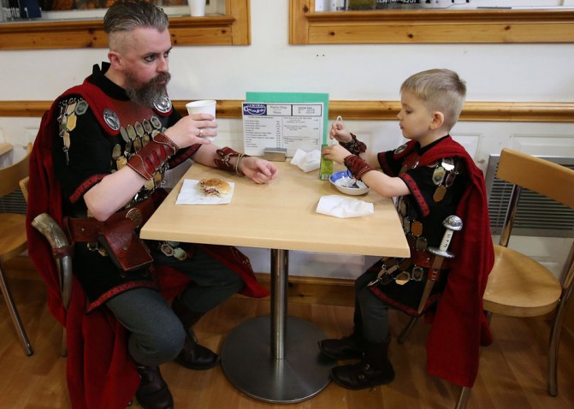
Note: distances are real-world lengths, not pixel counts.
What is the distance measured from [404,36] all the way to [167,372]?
1.61m

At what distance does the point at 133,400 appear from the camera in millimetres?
1545

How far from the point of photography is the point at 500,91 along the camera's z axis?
1.64 meters

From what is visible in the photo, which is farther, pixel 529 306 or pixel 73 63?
pixel 73 63

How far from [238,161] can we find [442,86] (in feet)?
2.25

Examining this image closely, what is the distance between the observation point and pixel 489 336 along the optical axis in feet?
4.90

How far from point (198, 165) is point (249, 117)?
0.27m

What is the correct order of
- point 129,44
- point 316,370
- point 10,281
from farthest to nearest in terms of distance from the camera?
1. point 10,281
2. point 316,370
3. point 129,44

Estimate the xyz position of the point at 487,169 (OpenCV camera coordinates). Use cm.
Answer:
(83, -15, 176)

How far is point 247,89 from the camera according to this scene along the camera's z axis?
1.68 metres

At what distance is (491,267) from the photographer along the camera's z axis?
1.35 m

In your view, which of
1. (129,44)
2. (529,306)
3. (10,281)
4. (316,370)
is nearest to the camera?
(129,44)

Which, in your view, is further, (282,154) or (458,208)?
(282,154)

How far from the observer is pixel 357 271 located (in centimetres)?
201

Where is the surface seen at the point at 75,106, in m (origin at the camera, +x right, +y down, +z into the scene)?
(-0.63, -0.29, 1.15)

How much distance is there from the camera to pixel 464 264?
1.32 metres

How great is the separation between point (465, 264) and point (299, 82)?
910mm

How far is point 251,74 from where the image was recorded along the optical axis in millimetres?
1657

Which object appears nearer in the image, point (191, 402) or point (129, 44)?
point (129, 44)

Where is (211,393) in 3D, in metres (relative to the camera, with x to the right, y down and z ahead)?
(-0.29, 0.70, 1.58)

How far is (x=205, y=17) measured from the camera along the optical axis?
5.09ft

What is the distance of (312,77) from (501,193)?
3.08 feet

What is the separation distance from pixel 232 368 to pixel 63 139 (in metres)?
1.07
